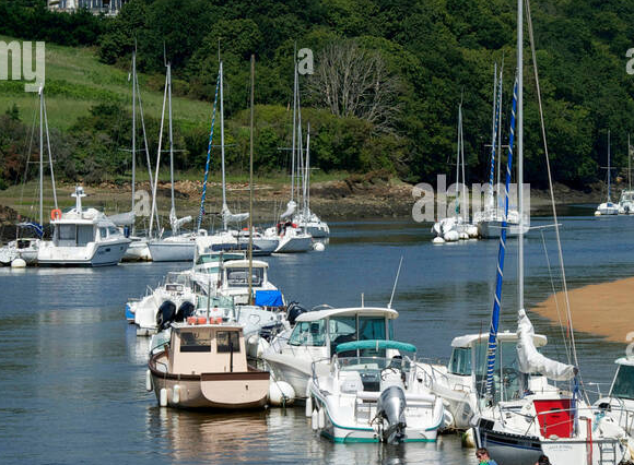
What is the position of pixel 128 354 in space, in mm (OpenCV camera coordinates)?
(-8106, 5280, 67575)

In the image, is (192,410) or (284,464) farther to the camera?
(192,410)

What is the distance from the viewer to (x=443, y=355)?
60147 millimetres

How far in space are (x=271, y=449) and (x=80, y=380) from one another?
16.6 meters

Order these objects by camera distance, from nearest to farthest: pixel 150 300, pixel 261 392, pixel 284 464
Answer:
pixel 284 464
pixel 261 392
pixel 150 300

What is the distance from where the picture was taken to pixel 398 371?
47177 millimetres

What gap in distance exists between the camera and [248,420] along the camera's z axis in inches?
2005

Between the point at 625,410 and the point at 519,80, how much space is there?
35.5 ft

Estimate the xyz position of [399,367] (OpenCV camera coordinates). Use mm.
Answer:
(2567, 4211, 47893)

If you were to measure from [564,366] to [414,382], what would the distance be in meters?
5.03

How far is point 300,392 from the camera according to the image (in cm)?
5331

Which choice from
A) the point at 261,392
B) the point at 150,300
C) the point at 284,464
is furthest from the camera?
the point at 150,300

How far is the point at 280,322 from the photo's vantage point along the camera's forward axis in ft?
207

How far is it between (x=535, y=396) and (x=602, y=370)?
15.9 m

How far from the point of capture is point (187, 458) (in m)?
44.0

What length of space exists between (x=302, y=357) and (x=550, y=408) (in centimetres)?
1489

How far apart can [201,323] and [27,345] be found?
20.1 m

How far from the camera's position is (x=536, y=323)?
233 ft

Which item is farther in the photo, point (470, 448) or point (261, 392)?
point (261, 392)

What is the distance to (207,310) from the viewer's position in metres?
64.3

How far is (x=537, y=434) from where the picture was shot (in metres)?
38.6

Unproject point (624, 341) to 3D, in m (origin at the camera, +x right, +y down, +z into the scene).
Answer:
(13.17, 4.67, 65.07)

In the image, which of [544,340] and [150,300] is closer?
[544,340]
